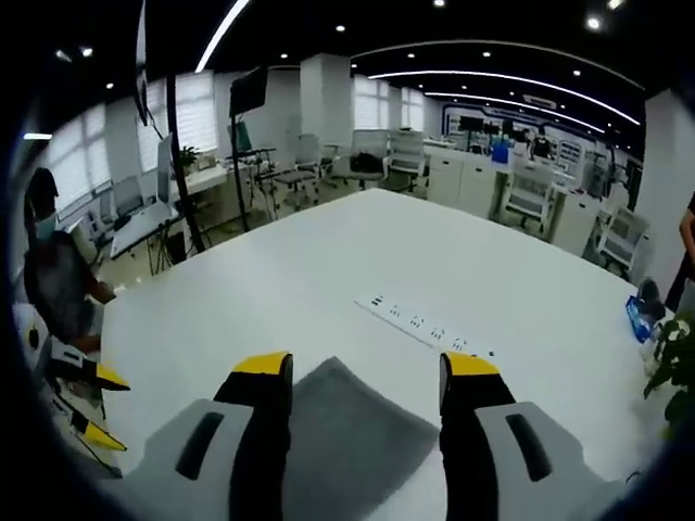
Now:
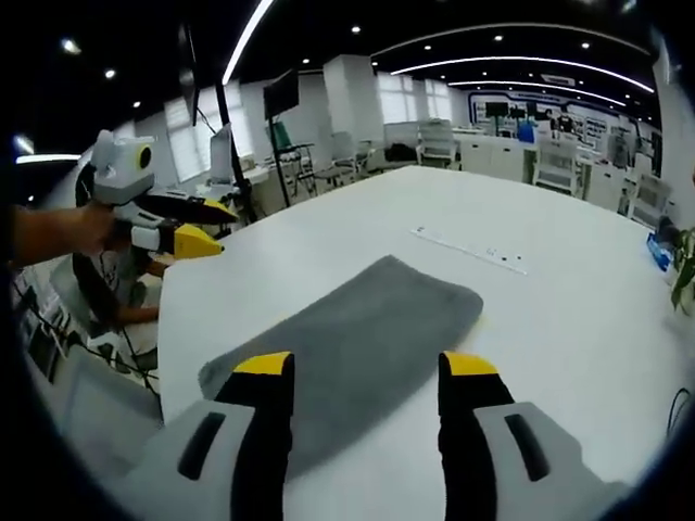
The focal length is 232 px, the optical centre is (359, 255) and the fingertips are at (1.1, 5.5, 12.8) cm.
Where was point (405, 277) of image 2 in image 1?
[352, 393]
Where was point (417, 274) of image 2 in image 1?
[366, 389]
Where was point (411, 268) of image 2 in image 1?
[358, 381]
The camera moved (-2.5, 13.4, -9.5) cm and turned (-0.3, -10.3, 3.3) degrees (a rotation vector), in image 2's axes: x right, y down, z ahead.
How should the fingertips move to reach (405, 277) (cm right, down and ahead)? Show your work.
Same point in image 1: (352, 393)
Lens distortion: too large to triangulate
Depth: about 34.9 cm
Right of the camera: about 7.1 cm
Down from the camera: about 3.4 cm
From the fingertips = (right, down, depth) - fingertips = (7.1, 3.4, 34.9) - (1.1, 5.5, 12.8) = (6.0, -2.1, 22.1) cm
Is that point where the fingertips would close? no
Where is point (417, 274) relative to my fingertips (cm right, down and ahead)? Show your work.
Same point in image 1: (366, 389)
Lens distortion: too large to triangulate
Depth: about 34.6 cm
Right of the camera: about 8.9 cm
Down from the camera: about 2.9 cm
From the fingertips = (right, down, depth) - fingertips = (8.9, 2.9, 34.6) - (1.1, 5.5, 12.8) = (7.8, -2.6, 21.8) cm
Is that point where the fingertips would close? no
